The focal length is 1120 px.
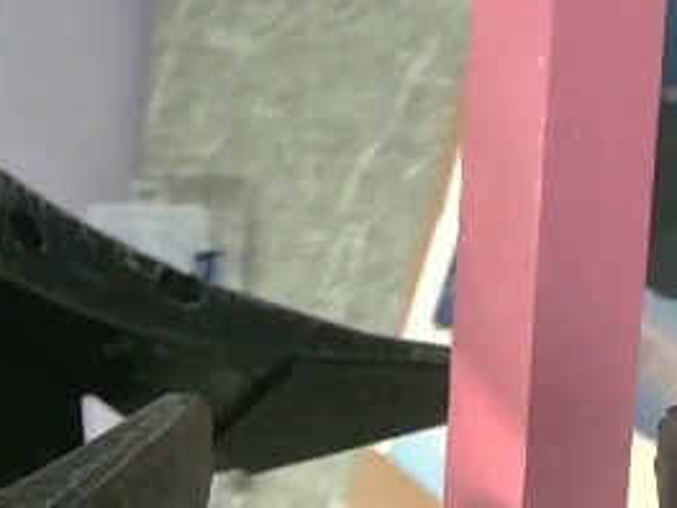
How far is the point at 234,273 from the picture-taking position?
2.524ft

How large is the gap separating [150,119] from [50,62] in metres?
0.078

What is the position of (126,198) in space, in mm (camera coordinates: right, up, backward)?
(-156, 41, -864)

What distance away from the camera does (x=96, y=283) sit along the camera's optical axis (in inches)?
7.64

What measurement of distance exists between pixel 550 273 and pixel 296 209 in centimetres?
57.9

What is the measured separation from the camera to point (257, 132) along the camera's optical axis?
29.25 inches

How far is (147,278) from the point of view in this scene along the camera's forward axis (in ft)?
0.668

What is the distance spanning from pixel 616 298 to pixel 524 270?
14 mm

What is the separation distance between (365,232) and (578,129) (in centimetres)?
52.6

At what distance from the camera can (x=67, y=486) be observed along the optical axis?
10.9cm

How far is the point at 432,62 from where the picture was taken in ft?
2.041

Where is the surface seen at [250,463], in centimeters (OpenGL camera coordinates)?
(-1.9, -4.5, -24.5)

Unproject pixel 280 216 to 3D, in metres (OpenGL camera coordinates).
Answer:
(-0.035, 0.024, -0.727)

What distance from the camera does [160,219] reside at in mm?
758

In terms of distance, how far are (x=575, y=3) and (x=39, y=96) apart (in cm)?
72.2

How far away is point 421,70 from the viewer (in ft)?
2.057

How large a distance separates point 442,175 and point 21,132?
1.119ft

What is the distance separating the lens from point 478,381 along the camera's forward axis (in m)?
0.149
